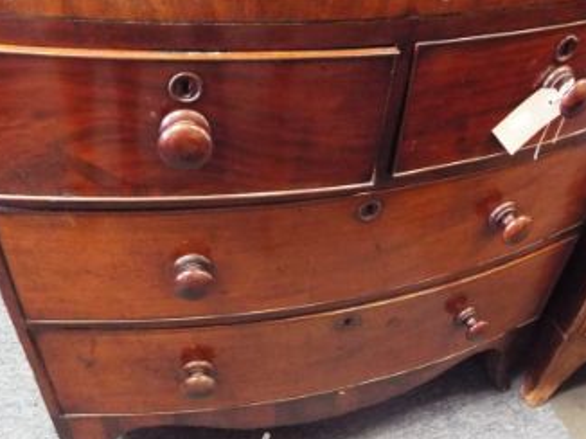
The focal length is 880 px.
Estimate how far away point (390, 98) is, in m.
0.834
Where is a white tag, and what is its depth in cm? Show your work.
Pixel: (527, 119)
Endpoints: (500, 143), (558, 92)
Apparent size = √((558 - 500)² + (143 - 92)²) = 77 px
Real size ≈ 8.0 cm
Depth = focal length × real size / apparent size = 880 × 8.0 / 77 = 91.4 cm
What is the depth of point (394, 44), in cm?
79.8
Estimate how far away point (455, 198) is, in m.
0.978
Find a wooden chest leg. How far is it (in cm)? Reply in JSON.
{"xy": [558, 362], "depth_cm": 135.2}
